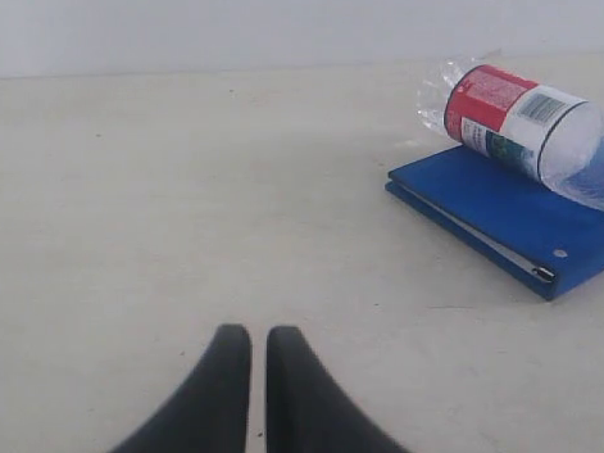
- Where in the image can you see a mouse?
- I don't see any mouse in this image.
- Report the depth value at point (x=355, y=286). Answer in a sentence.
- I'd estimate 38.3 cm.
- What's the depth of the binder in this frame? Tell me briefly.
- Roughly 41.7 cm from the viewpoint.
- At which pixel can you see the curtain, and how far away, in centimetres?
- This photo doesn't show any curtain.
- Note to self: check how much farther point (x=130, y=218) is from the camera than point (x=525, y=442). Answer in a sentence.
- It's 12.4 cm deeper.
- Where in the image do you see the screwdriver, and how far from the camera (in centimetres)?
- I can't spot any screwdriver.
